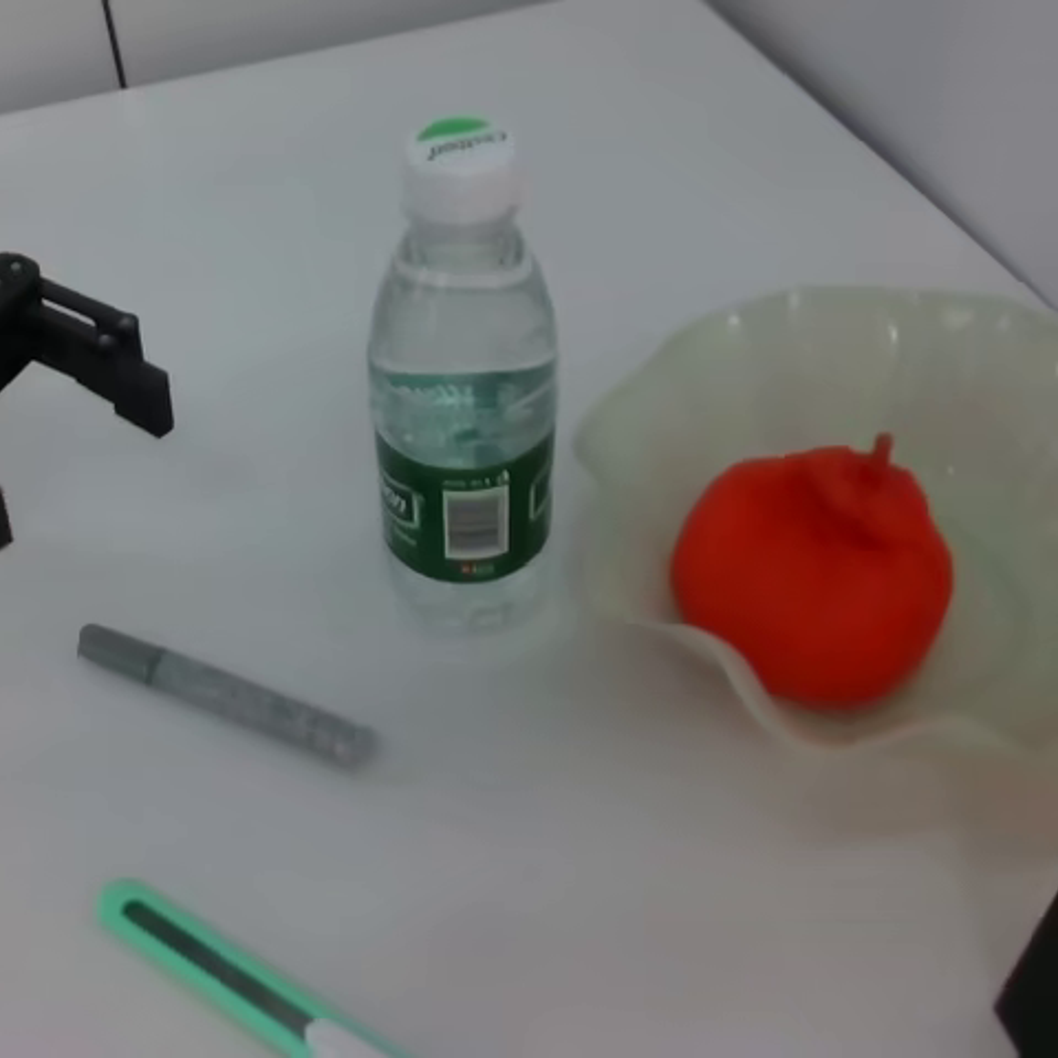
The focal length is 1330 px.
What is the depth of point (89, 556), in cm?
52.0
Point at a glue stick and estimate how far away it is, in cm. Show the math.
Position in the image: (223, 697)
Endpoints: (79, 638), (374, 756)
Apparent size = √((374 − 79)² + (756 − 638)²) = 318 px
True size ≈ 11.5 cm
Depth = focal length × true size / apparent size = 1330 × 11.5 / 318 = 48.1 cm
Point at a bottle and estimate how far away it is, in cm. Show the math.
Position in the image: (466, 400)
Endpoints: (369, 372), (556, 372)
Apparent size = 556 − 369 = 187 px
True size ≈ 5.8 cm
Depth = focal length × true size / apparent size = 1330 × 5.8 / 187 = 41.3 cm
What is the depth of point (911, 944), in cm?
38.6
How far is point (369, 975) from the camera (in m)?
0.389
